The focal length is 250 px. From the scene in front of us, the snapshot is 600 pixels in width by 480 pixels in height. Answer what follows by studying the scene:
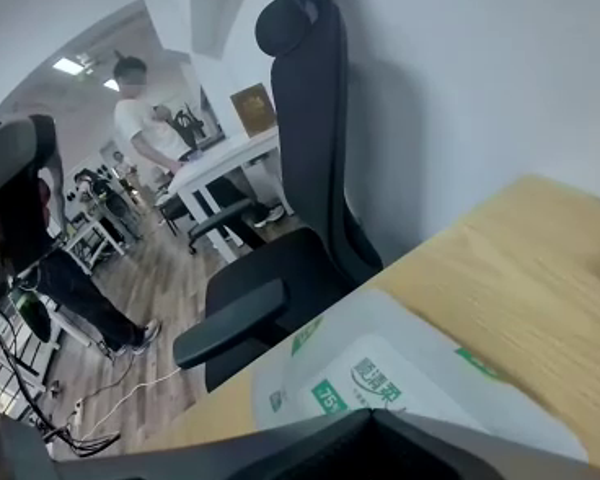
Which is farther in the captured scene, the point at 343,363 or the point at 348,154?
the point at 348,154

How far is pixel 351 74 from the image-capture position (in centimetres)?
54.2

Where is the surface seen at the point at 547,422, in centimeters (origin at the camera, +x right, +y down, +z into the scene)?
(10.7, 7.9, 5.3)

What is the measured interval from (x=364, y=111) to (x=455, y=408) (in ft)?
2.081

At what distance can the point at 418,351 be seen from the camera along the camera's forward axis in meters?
0.114

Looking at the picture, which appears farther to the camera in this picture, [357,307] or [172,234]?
[172,234]

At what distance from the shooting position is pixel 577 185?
185mm

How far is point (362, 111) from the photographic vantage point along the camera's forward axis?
578mm

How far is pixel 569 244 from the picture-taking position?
0.145 m

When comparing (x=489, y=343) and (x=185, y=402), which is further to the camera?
(x=185, y=402)

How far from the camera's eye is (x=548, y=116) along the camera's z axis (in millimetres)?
195

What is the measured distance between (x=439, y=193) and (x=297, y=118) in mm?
356

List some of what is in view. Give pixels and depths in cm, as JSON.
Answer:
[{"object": "wipes pack", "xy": [397, 363], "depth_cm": 11.4}]

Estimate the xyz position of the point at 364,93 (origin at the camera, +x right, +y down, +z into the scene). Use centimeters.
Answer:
(12.8, -34.1, 53.7)

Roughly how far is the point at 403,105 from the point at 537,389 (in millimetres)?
510

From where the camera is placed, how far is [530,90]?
204 mm

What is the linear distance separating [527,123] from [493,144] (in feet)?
0.222

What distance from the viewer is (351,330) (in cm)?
14.7
